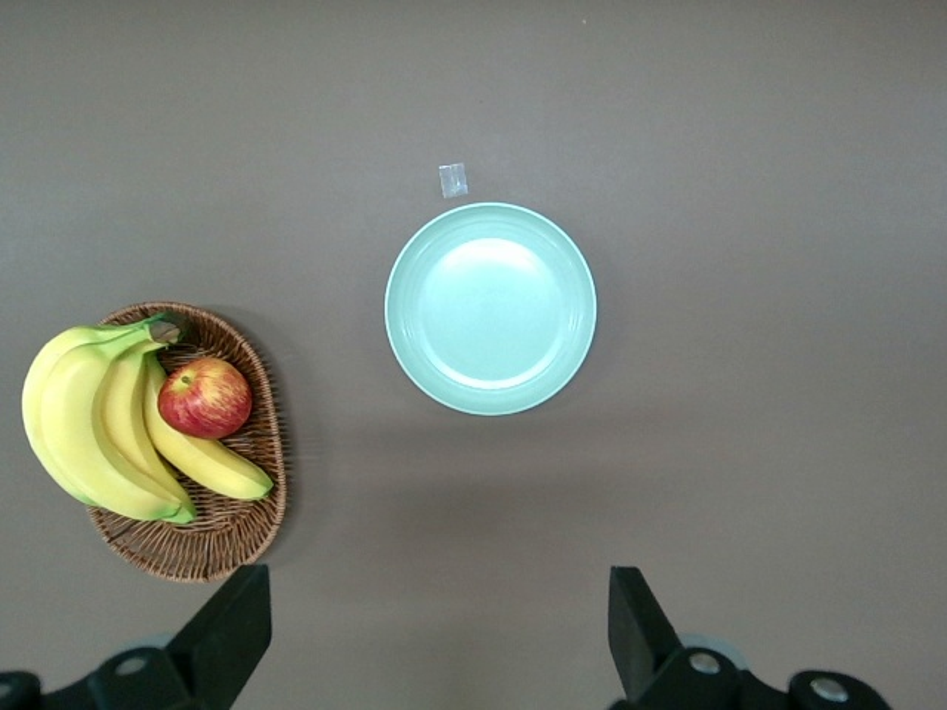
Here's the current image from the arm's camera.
Measuring sideways from the red apple, which edge of the frame, right or left, could a ruler reach only in the longest distance?
right

Suppose the planner mirrors the frame horizontally. Which side, left or right, holds the red apple?
right

